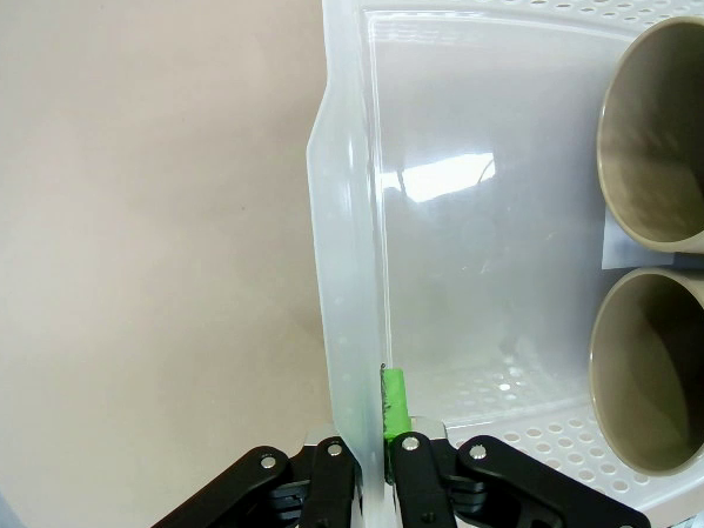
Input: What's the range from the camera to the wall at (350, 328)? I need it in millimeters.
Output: ~100 mm
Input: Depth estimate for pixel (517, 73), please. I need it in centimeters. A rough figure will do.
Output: ~16 cm
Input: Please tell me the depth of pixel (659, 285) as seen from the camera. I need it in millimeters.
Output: ~154 mm
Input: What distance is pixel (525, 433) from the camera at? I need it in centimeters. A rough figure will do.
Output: ~19 cm
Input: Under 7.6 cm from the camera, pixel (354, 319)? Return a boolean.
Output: false
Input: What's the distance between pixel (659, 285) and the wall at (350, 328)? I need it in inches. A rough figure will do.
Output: ~6 in
